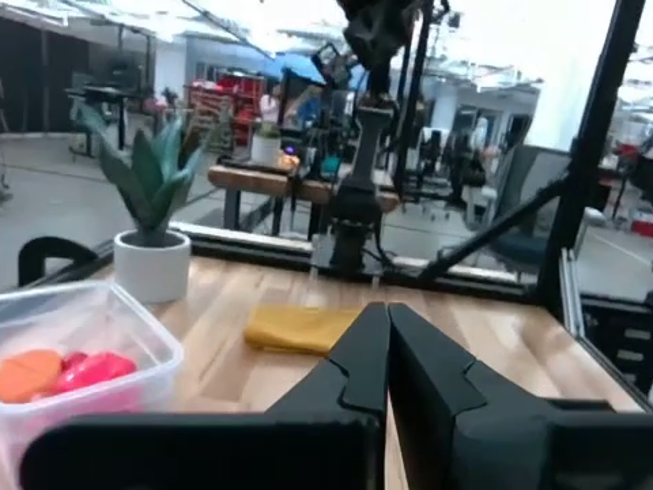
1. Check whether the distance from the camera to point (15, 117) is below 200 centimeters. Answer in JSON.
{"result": false}
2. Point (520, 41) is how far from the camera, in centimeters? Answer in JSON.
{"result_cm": 428.8}
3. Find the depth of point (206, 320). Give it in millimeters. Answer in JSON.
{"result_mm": 568}
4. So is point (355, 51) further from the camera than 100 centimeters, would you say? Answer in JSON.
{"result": false}
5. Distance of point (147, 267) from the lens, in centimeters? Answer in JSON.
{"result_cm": 58.1}
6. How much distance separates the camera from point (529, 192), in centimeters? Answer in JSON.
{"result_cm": 325.6}
